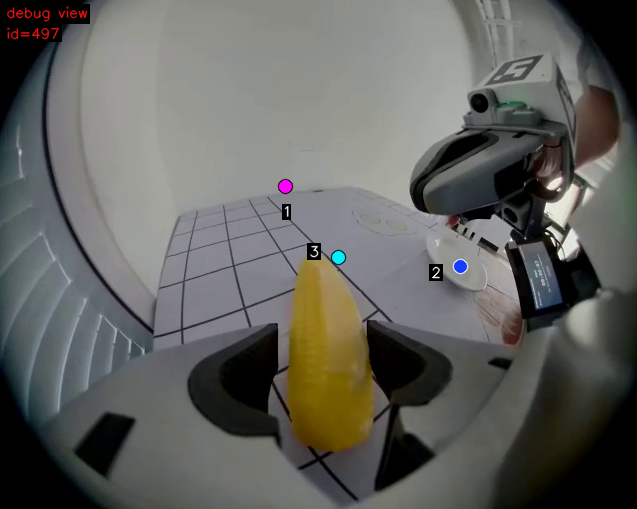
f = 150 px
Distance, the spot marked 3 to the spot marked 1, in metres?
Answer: around 0.306 metres
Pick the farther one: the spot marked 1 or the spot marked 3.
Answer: the spot marked 1
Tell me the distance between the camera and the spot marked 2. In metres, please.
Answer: around 0.205 metres
